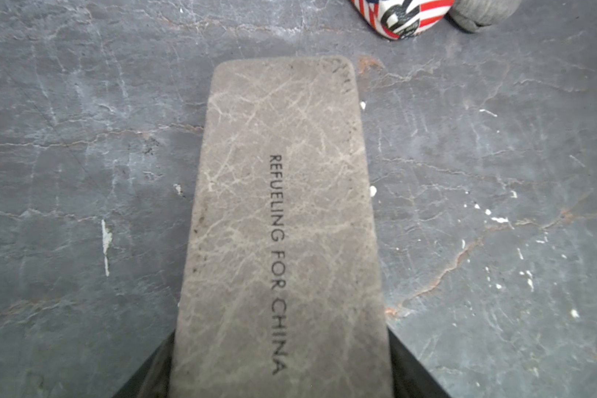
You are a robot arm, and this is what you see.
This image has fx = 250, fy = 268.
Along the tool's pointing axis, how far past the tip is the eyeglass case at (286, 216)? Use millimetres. Approx. 13 millimetres.
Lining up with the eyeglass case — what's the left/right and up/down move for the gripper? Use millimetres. Right by 2 millimetres / up by 40 millimetres.
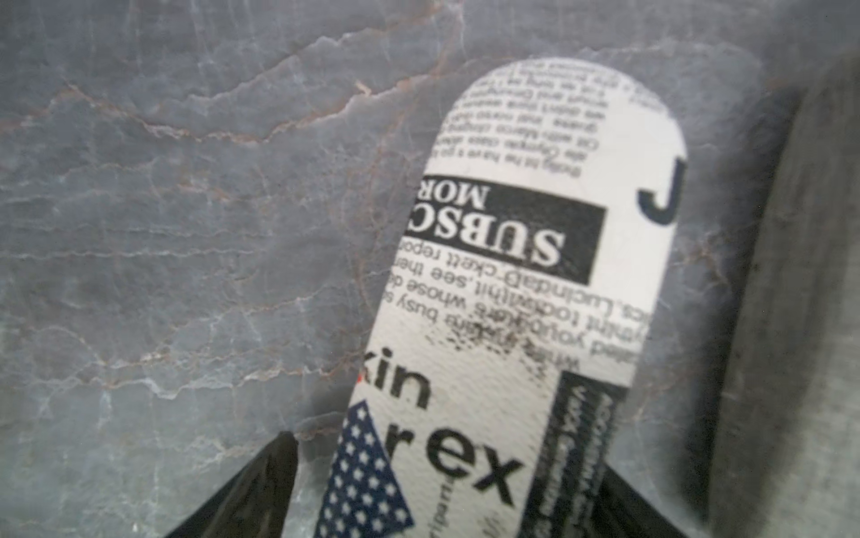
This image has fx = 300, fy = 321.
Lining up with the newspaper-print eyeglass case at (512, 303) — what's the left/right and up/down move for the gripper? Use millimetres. Right by 17 millimetres / up by 55 millimetres.
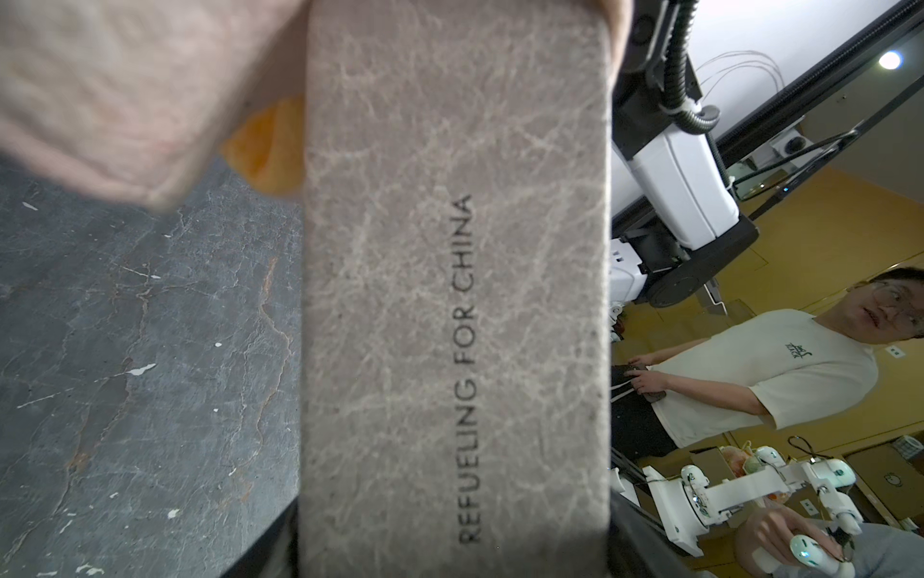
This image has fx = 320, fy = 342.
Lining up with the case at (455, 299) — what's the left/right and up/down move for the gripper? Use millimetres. Left by 1 millimetre / up by 57 millimetres.
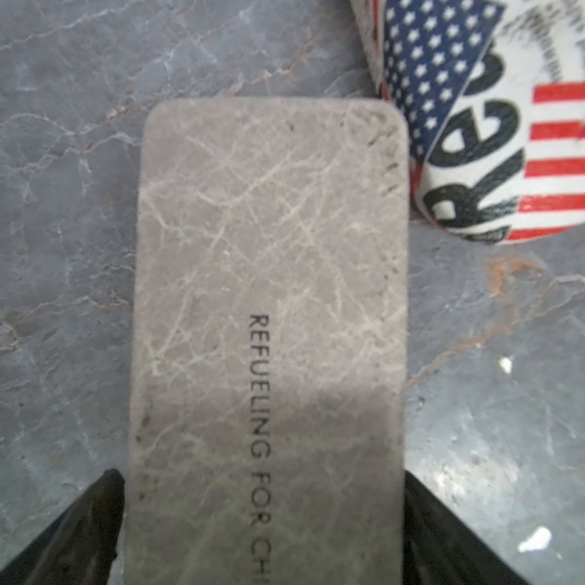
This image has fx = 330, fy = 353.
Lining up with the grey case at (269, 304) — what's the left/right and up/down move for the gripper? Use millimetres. Right by 3 millimetres / up by 51 millimetres.
